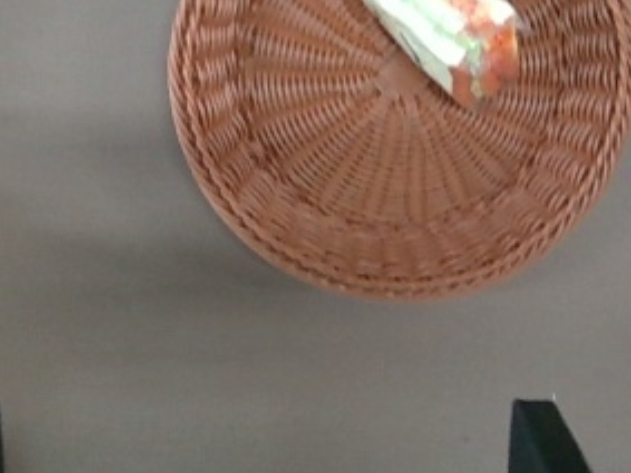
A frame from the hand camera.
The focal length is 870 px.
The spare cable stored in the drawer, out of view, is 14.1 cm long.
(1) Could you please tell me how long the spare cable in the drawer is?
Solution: 14.1 cm
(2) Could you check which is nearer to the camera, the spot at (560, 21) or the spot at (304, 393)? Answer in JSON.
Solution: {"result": "spot at (560, 21)"}
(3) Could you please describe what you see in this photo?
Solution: A round, woven brown basket sits on a plain grey surface, with its upper edge cut off by the top of the photo. Inside it is a shiny item, possibly a packet, coloured white, green and orange-red. Dark shapes, probably parts of the gripper, show at the lower right and the lower left edge.
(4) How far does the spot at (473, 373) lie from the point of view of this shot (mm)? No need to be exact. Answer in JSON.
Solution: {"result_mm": 656}
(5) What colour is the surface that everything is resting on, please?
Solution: Grey
